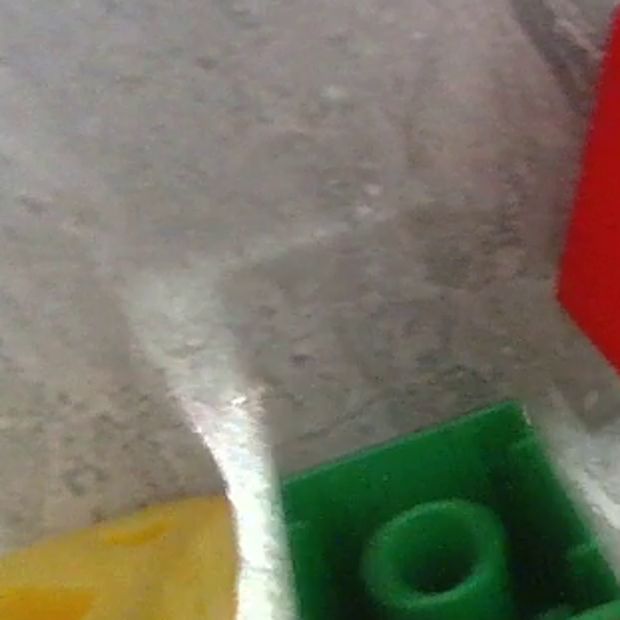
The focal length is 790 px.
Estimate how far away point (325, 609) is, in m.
0.08
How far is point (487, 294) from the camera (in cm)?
8.8
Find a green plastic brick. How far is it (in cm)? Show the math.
Location: (461, 595)
Edge pixels: (298, 600), (602, 558)
Span in the image = √((602 - 298)² + (600 - 558)²) = 307 px
Real span ≈ 3.1 cm
Depth = focal length · real span / span in the image = 790 · 3.1 / 307 = 8.0 cm
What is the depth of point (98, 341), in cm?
7.9
